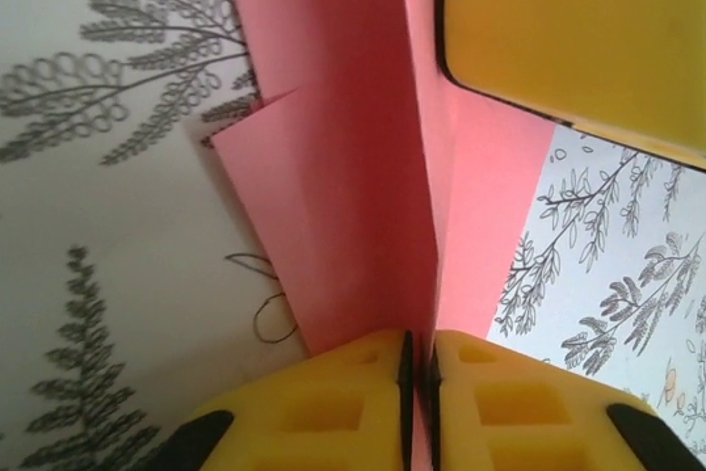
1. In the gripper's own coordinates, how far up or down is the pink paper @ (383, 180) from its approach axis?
up: 31 mm
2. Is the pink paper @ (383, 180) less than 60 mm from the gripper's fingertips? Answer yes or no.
yes
